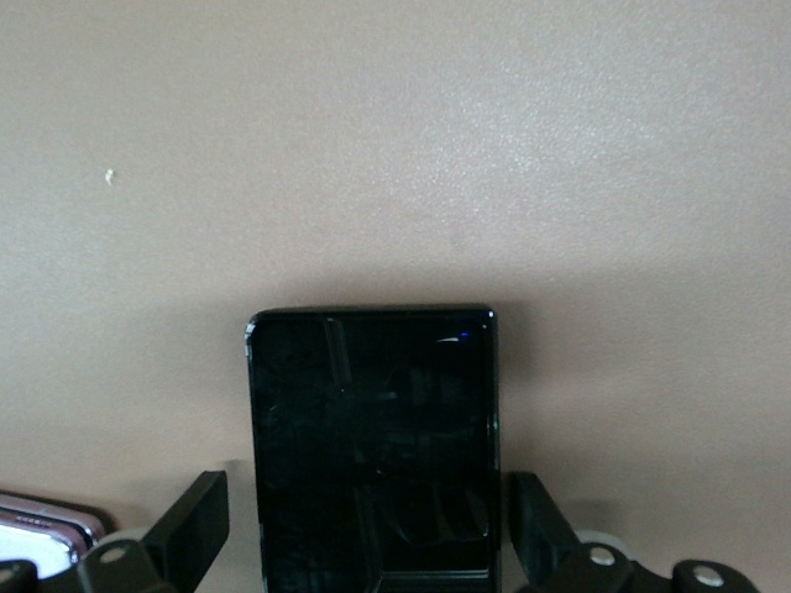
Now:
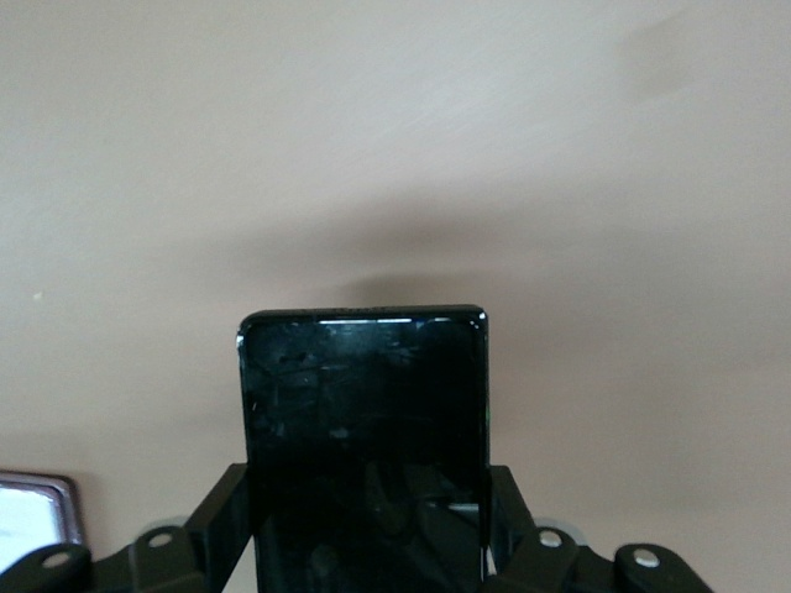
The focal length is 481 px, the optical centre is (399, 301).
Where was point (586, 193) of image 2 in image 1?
out of view
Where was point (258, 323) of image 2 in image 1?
moved
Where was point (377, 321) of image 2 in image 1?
moved
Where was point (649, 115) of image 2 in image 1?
out of view
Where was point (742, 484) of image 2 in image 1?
out of view
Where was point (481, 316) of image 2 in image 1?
moved
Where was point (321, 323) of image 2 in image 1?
moved
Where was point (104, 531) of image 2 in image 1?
out of view
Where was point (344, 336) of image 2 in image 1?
moved
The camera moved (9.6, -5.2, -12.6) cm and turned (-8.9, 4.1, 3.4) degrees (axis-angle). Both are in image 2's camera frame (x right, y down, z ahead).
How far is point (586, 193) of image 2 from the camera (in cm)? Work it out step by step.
Match in image 1: out of view, so can't triangulate
Depth by eye ~ 22.2 cm
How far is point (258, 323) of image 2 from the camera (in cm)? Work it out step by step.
Match in image 1: it moved, so can't triangulate
Depth by eye ~ 13.0 cm
